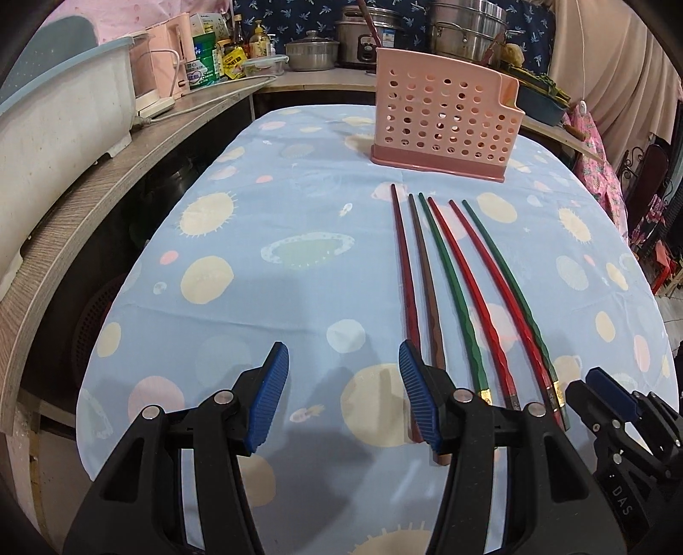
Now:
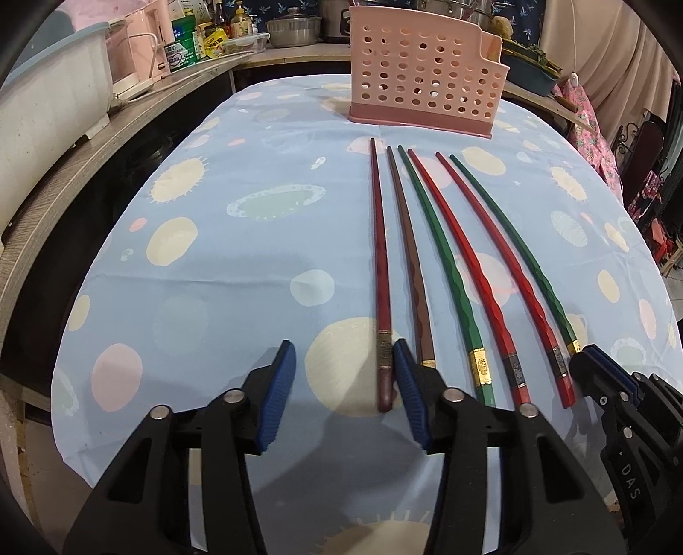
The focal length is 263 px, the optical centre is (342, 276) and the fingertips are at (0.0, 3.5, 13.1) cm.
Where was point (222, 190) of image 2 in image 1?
[253, 231]
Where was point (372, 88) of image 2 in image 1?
[396, 132]
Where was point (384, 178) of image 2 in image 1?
[407, 228]
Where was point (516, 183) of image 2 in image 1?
[526, 230]
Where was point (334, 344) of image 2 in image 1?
[365, 386]
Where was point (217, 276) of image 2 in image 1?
[257, 320]
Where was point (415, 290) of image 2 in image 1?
[434, 340]
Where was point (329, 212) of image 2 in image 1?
[358, 264]
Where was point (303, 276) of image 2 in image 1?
[338, 325]
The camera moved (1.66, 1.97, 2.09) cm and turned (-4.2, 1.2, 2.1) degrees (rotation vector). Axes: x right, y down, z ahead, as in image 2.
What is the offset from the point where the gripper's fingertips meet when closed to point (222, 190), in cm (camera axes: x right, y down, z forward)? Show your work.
Same point in image 1: (253, 231)
Lens distortion: too large to triangulate
Estimated depth ≈ 19.7 cm
Right of the camera ≈ -10.2 cm
Down from the camera ≈ -7.3 cm
From the fingertips = (right, down, depth) − fingertips = (-10.2, -7.3, 19.7) − (0.0, 3.5, 13.1) = (-10.2, -10.8, 6.6) cm
Between the fingers? no
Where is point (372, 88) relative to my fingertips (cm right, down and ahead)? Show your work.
Same point in image 1: (396, 132)
Lens distortion: too large to triangulate
Estimated depth ≈ 23.4 cm
Right of the camera ≈ 3.3 cm
Down from the camera ≈ -20.8 cm
From the fingertips = (right, down, depth) − fingertips = (3.3, -20.8, 23.4) − (0.0, 3.5, 13.1) = (3.3, -24.3, 10.3) cm
Between the fingers? no
